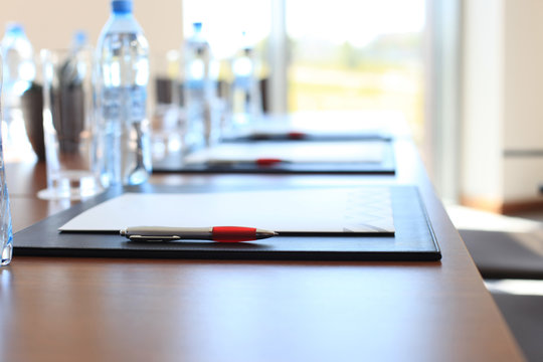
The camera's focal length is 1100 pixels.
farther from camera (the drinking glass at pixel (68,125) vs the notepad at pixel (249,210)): The drinking glass.
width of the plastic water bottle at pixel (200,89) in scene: 52 millimeters.
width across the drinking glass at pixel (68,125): 54 millimeters.
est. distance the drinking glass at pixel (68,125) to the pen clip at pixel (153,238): 364 millimeters.
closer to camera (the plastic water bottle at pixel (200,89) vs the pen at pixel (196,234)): The pen.
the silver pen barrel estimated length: 75 millimeters.
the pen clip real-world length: 42 millimeters.
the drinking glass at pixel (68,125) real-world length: 166 millimeters.
